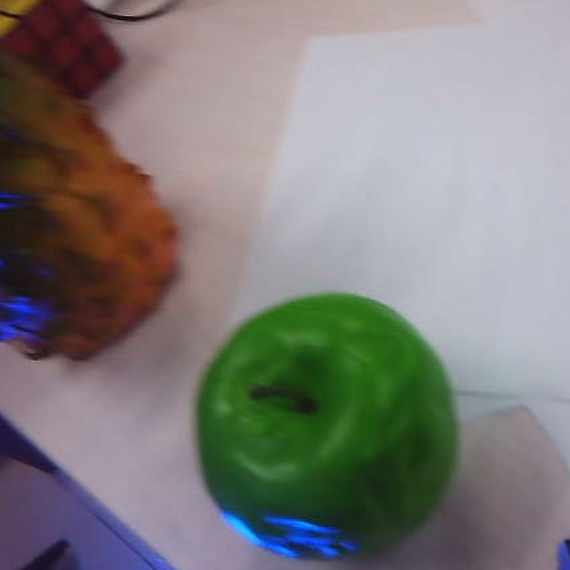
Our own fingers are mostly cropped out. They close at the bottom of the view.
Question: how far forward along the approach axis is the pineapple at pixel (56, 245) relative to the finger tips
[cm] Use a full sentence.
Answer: The approach depth from the fingertips to the pineapple is about 13.1cm.

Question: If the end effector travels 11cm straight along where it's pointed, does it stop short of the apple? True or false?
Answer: false

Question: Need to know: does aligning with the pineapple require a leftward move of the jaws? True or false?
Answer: true

